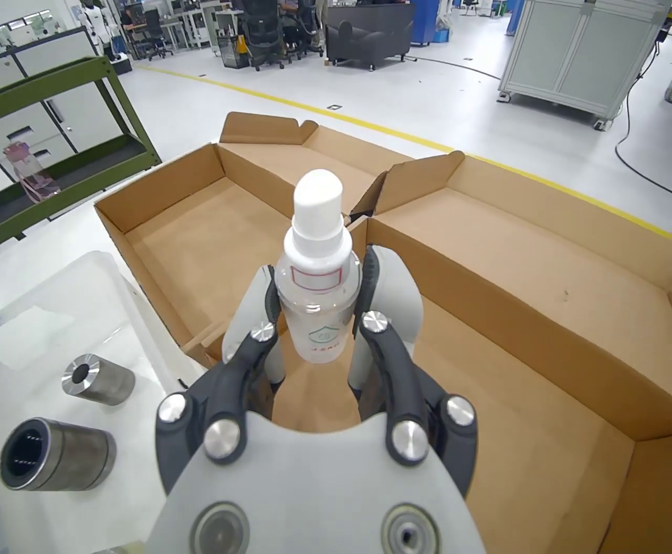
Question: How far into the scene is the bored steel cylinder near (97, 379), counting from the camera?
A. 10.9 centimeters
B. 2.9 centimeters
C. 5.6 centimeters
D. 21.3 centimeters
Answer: D

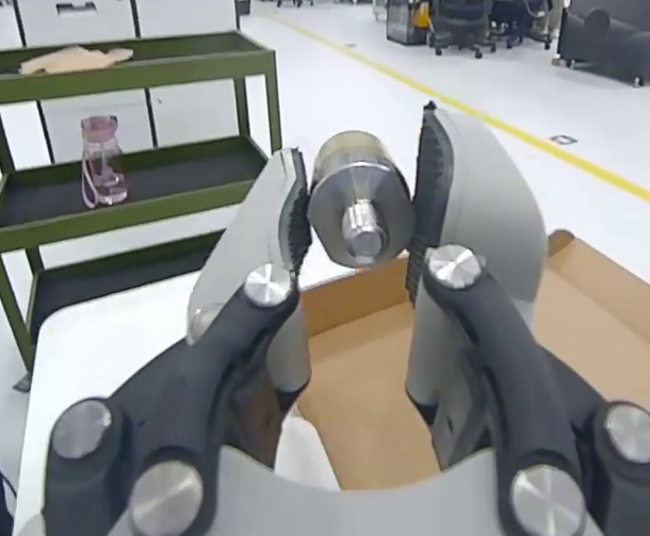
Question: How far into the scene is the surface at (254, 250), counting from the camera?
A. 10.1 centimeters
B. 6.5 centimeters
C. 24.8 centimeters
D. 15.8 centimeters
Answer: A

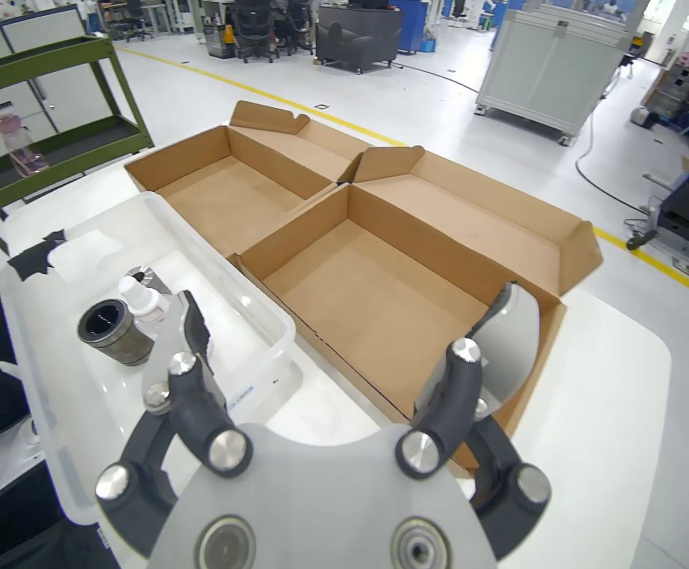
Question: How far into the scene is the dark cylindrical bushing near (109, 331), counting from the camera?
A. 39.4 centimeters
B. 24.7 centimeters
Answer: B

